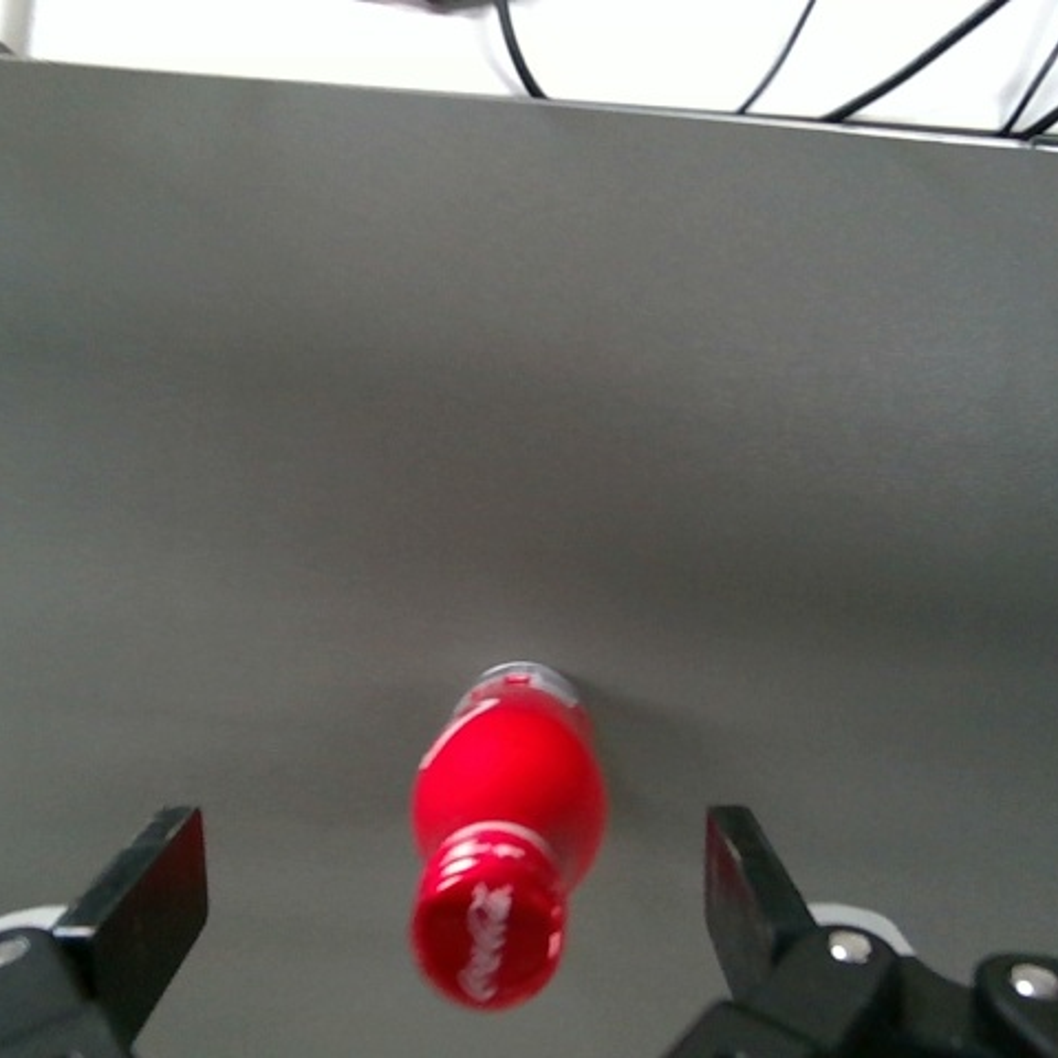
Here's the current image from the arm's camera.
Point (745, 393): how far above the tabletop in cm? 0.0cm
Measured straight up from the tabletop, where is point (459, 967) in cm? 16.5cm
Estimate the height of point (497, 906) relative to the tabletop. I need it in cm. 16.6cm
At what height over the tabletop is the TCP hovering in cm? 18.3cm
